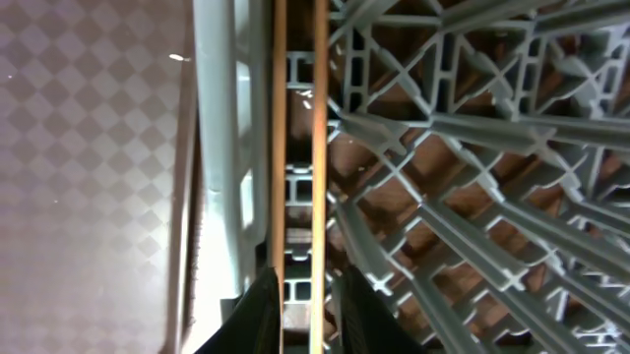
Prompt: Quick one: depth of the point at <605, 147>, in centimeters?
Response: about 13.5 centimeters

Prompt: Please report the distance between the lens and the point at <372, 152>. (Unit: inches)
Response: about 7.8 inches

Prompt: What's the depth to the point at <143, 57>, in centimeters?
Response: about 17.5 centimeters

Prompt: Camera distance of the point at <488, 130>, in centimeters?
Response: about 13.2 centimeters

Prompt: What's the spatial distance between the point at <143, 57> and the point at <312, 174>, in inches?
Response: about 4.5 inches

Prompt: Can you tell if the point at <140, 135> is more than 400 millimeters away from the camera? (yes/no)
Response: no

